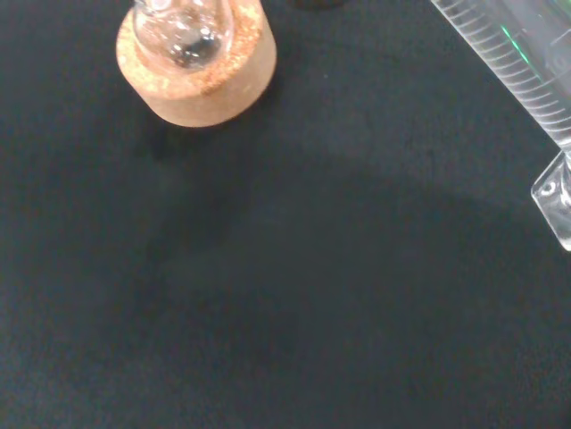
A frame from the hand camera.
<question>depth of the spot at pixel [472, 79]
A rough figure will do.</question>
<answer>about 11 inches</answer>
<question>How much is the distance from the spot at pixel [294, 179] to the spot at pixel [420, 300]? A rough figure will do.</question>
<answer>about 3 inches</answer>
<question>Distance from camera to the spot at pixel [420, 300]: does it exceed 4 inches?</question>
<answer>yes</answer>
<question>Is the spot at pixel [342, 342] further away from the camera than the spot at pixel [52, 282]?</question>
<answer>no</answer>
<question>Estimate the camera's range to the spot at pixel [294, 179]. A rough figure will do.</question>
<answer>about 11 inches</answer>
